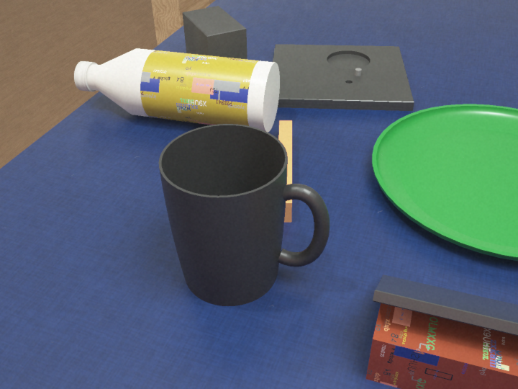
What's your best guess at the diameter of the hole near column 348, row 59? around 50 mm
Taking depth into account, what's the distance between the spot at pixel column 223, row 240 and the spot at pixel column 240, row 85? around 217 mm
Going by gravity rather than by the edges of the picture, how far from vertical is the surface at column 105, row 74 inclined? around 35 degrees
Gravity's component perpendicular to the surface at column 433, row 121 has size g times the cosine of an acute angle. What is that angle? around 26 degrees
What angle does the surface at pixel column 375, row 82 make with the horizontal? around 0 degrees
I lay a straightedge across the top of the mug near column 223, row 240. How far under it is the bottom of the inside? around 96 mm
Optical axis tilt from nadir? around 52 degrees
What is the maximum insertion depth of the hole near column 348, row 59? around 4 mm
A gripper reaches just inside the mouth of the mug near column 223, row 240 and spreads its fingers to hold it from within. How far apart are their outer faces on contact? around 76 mm
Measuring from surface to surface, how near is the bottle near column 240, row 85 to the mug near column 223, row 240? around 128 mm
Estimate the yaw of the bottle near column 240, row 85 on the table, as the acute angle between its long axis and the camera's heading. around 74 degrees
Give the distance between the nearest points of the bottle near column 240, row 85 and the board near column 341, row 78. around 11 mm
